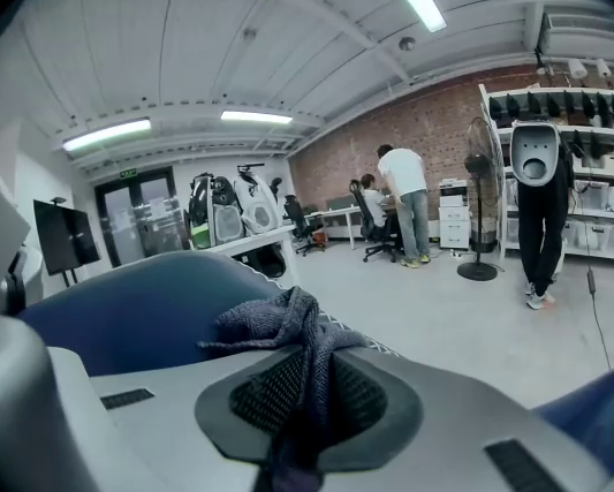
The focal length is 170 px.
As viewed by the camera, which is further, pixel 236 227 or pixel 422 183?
pixel 422 183

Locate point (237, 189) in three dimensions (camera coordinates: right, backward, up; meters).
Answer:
(-0.411, -0.987, 0.338)

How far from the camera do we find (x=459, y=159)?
1984 mm

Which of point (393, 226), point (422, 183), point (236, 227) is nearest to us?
point (236, 227)

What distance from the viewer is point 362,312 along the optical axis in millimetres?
1361

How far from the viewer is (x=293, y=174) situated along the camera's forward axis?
202.00 inches

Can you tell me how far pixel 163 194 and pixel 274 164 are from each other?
3103mm

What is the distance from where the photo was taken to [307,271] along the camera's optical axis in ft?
8.734

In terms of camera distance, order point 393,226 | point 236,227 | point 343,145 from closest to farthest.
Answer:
point 236,227 < point 393,226 < point 343,145

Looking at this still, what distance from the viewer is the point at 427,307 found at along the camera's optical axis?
1.173 meters

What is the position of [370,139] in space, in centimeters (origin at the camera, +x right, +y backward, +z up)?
(121.7, -302.7, 208.3)

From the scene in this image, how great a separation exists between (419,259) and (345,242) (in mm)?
2217

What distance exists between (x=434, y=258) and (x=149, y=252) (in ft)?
17.809

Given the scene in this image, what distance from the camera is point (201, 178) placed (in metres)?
0.932

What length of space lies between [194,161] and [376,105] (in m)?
4.214

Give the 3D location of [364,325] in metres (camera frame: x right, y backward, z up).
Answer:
(0.434, -1.207, -0.600)

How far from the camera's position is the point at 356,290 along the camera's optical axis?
1.737 metres

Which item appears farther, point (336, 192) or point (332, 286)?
point (336, 192)

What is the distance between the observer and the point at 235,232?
96.0cm

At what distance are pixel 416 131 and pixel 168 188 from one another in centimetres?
521.6

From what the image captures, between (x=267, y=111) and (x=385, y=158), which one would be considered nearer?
(x=385, y=158)

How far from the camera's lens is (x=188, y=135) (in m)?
2.668

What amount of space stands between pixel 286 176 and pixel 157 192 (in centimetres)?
350.1
